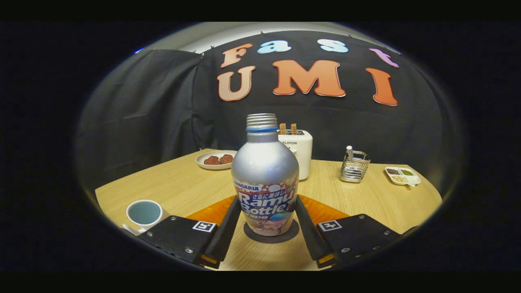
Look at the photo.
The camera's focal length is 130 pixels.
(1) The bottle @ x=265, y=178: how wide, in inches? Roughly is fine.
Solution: Close to 2 inches.
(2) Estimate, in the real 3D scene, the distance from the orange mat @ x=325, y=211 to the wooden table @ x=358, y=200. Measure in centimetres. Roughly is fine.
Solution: I get 26 centimetres.
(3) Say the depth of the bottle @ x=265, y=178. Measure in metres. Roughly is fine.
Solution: Approximately 0.10 metres.
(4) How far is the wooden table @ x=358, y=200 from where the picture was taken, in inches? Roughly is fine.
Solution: Looks like 10 inches.
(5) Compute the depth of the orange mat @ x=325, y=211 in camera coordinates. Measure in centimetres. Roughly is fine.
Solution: About 10 centimetres from the camera.
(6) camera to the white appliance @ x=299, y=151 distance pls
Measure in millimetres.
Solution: The depth is 366 millimetres.
